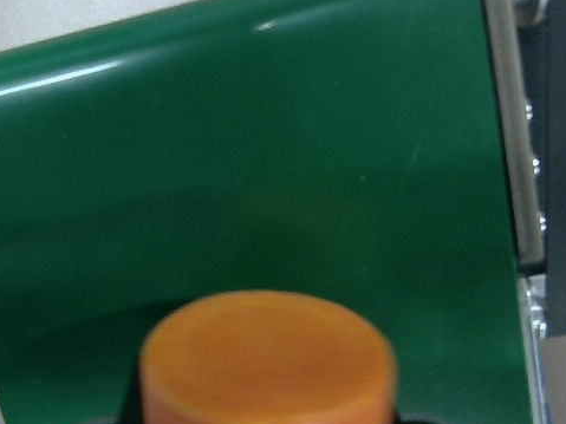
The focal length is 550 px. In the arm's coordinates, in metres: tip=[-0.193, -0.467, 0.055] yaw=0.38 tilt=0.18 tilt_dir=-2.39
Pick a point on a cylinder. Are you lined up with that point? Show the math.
Cylinder: at (261, 379)
Going straight down, the gripper lands at: (247, 383)
Error right in the picture ~ 0.006 m
Error up in the picture ~ 0.021 m
Picture right, in the arm's axes = (cos(yaw), sin(yaw)) = (cos(0.38), sin(0.38)) = (0.929, 0.371)
Picture up, in the arm's axes = (-sin(yaw), cos(yaw)) = (-0.371, 0.929)
Move = error right * picture right + error up * picture up = 0.006 * (0.929, 0.371) + 0.021 * (-0.371, 0.929) = (-0.002, 0.022) m
New position = tip + move = (-0.193, -0.467) + (-0.002, 0.022) = (-0.195, -0.445) m
Length of the move = sqrt((-0.002)**2 + 0.022**2) = 0.022 m
Lined up (within 0.02 m)? 0.022 >= 0.02, so no
